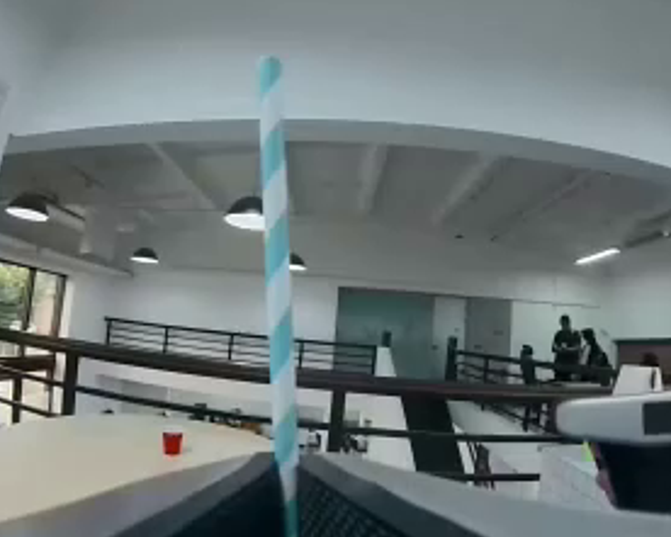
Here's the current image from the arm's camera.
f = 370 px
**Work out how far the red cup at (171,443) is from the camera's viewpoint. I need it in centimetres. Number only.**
96.0

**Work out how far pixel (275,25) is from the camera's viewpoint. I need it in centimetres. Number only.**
181.2

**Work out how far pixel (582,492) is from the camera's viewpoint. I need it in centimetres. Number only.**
105.6

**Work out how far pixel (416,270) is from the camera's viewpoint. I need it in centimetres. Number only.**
781.4

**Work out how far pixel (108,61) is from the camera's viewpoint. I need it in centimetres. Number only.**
180.5

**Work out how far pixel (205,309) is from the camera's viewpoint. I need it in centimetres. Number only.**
763.6

